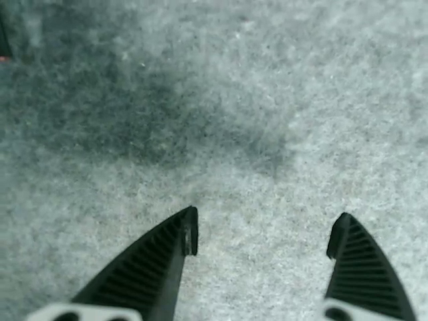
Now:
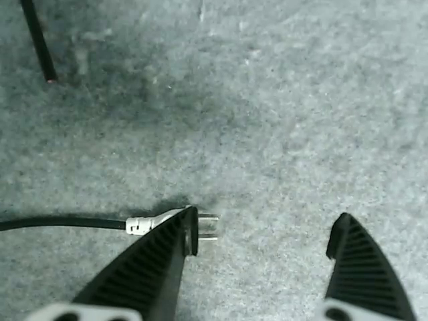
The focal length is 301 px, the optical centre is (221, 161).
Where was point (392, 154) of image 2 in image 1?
[408, 150]
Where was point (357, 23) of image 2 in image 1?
out of view
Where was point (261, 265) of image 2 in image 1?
[252, 276]
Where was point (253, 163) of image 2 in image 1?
[244, 158]
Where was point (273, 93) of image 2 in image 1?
[268, 75]
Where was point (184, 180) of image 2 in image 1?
[162, 177]
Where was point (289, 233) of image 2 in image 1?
[285, 240]
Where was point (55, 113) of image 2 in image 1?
[3, 95]
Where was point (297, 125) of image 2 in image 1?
[296, 114]
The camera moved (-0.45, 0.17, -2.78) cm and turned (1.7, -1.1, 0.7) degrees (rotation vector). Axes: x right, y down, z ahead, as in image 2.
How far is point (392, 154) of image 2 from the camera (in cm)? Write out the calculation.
Match in image 1: (408, 150)
Lens distortion: small
Corrected for the turn = (408, 150) rotated by (-1.7, 1.1, -0.7) degrees = (416, 157)
Parallax in x = 416 - 392 = 24 px
Pixels from centre = 416 - 221 = 195 px
Depth = (focal length · move right - pixels from centre · move ahead) / parallax = (301 · (-0.45) - 195 · (-2.78)) / 24 = (-135.45 - (-542.1)) / 24 = 406.65 / 24 = 16.9 cm
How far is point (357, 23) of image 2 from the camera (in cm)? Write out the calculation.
Match in image 1: out of view, so can't triangulate
Depth ≈ 16.4 cm
